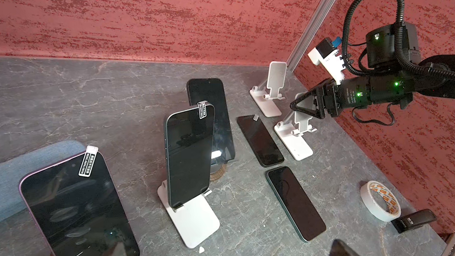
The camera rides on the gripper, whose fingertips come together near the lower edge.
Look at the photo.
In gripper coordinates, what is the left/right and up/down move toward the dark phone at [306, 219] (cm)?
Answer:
16.2 cm right, 24.0 cm down
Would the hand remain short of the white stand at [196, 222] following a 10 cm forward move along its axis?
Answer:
yes
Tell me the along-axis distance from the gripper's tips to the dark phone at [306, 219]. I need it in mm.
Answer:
around 236 mm
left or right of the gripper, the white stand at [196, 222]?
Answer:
left
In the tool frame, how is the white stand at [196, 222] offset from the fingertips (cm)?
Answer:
4.8 cm left, 18.5 cm down, 18.3 cm forward
